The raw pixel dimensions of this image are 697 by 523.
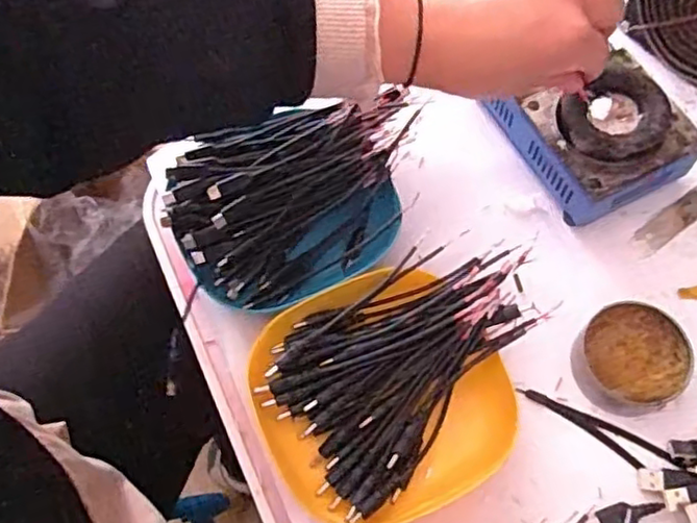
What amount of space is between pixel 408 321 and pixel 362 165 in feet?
0.372

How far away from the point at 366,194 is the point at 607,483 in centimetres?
22.9

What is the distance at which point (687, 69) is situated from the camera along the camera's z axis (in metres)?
0.505

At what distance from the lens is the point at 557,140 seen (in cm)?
44.4

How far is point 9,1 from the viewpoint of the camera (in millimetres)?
298

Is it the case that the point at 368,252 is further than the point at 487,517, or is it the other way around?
the point at 368,252

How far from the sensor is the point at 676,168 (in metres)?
0.448

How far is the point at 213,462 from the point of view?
0.860 meters

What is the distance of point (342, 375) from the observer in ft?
1.307

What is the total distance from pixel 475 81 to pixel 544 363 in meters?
0.178

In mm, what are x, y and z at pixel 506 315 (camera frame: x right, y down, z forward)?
(91, 31, 391)

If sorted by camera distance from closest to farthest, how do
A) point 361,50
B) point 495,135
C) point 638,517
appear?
point 361,50, point 638,517, point 495,135

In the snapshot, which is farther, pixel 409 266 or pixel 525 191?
pixel 525 191

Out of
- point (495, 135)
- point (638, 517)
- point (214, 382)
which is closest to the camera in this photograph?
point (638, 517)

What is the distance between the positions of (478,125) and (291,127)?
0.133 m

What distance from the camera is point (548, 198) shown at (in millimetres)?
468

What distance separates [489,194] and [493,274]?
0.299ft

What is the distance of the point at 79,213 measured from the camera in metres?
0.835

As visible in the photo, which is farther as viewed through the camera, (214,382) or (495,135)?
(495,135)

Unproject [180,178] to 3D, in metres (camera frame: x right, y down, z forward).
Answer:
(-0.109, -0.054, 0.448)

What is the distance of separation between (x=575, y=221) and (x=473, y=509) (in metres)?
0.198

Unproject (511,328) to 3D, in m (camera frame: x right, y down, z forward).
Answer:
(0.094, 0.039, 0.394)

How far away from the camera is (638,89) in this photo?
43.7cm
